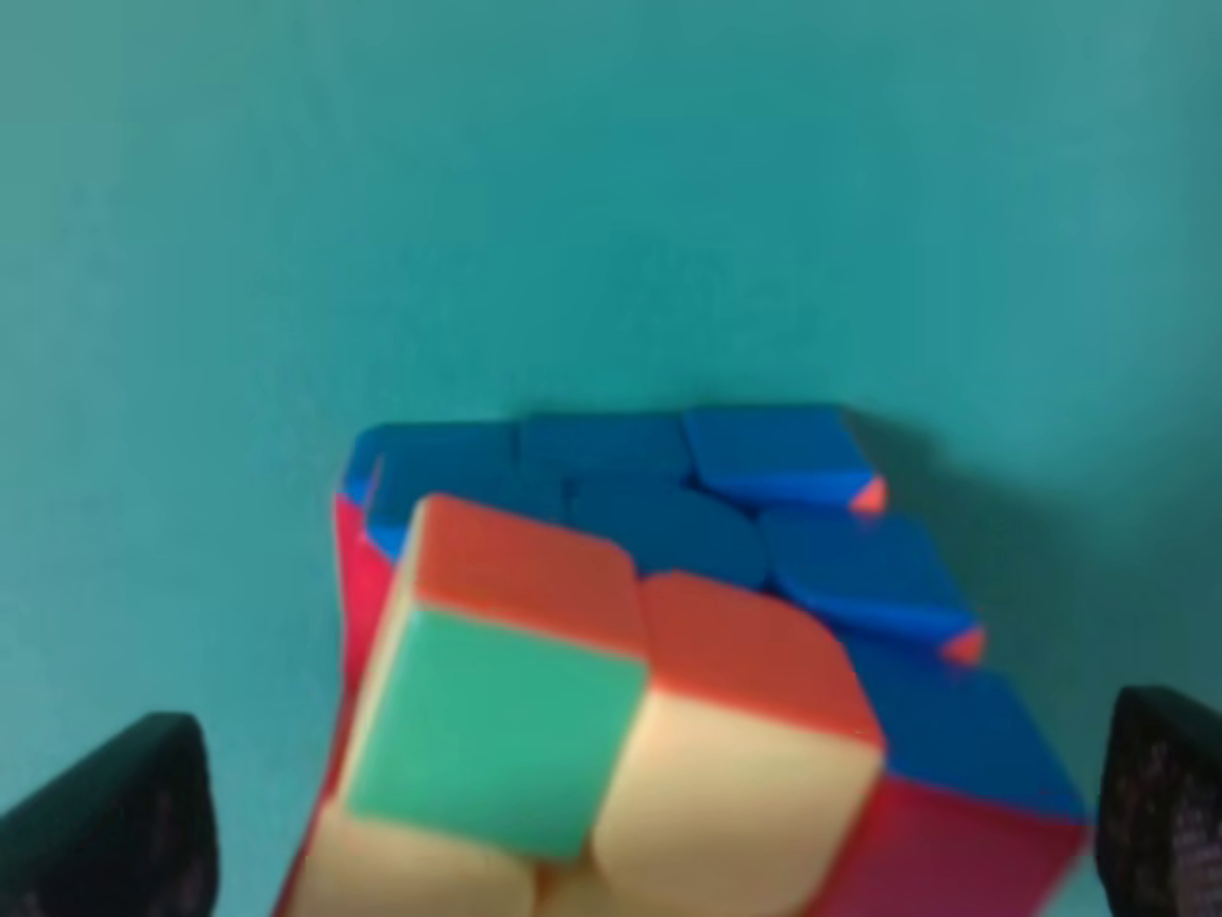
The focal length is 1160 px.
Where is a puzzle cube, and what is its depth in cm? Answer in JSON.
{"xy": [749, 768], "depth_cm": 8.9}
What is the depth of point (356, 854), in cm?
9.1
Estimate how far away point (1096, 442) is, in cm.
14.7
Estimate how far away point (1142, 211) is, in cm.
13.7
